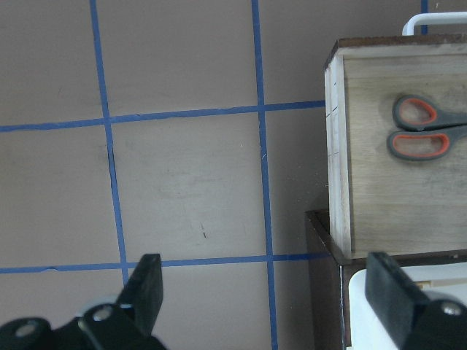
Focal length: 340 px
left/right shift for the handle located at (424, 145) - Right by 199 millimetres
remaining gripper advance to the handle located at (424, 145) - 253 millimetres
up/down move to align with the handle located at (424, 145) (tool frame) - Up by 22 millimetres
